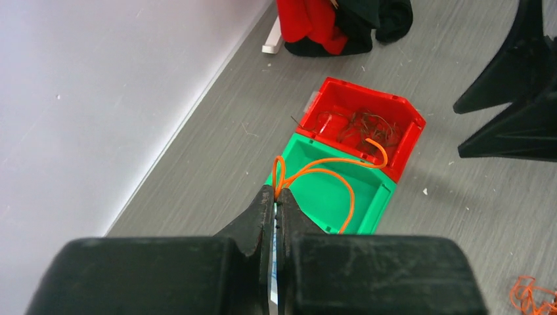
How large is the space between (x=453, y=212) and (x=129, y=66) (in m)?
0.613

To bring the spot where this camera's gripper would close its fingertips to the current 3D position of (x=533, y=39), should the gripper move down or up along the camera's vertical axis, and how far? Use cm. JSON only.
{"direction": "up", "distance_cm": 12.4}

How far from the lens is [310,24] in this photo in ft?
1.495

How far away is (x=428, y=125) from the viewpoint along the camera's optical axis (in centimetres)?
49.7

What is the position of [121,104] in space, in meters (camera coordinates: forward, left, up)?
(0.540, 0.301, 0.106)

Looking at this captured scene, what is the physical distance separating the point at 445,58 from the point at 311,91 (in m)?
0.261

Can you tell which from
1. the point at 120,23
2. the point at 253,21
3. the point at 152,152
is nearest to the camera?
the point at 120,23

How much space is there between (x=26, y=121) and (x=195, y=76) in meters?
0.329

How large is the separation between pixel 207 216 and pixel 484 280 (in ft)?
1.516

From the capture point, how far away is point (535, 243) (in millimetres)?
394

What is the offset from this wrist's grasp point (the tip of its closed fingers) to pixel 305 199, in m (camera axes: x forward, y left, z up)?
(0.362, -0.051, -0.054)

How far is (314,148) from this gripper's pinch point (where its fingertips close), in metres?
0.325

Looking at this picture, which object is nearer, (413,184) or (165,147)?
(413,184)

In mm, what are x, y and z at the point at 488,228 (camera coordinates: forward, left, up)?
(417, -312, -103)

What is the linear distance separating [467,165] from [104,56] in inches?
24.97

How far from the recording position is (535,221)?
15.89 inches

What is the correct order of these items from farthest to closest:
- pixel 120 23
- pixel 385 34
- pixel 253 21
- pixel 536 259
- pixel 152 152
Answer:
pixel 253 21, pixel 152 152, pixel 385 34, pixel 120 23, pixel 536 259

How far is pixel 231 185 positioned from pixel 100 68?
1.017 ft

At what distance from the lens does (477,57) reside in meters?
0.517

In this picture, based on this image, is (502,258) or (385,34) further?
(385,34)

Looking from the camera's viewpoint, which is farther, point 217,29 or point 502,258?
point 217,29

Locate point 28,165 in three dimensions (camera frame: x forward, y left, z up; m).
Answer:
(0.455, 0.405, -0.010)

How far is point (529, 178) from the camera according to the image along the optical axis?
0.424 meters

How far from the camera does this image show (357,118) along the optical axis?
525 millimetres

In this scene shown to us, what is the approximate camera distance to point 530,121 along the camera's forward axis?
22.1 cm

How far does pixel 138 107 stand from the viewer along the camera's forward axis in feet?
1.872

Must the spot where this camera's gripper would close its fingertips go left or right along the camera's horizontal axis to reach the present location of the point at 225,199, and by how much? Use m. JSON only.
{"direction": "left", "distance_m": 0.101}
